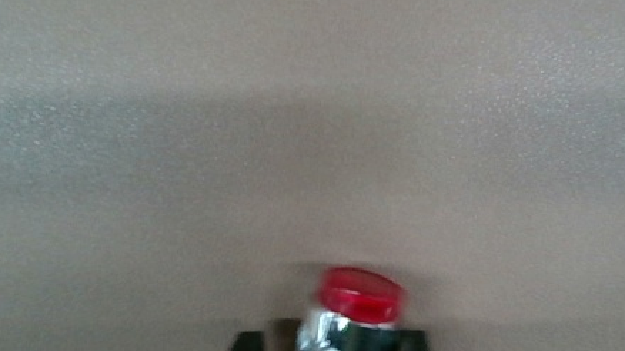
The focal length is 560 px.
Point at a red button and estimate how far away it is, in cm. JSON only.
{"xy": [361, 296], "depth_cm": 14.4}
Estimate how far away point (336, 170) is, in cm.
16.1
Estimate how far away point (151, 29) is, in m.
0.16
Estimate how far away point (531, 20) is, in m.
0.16
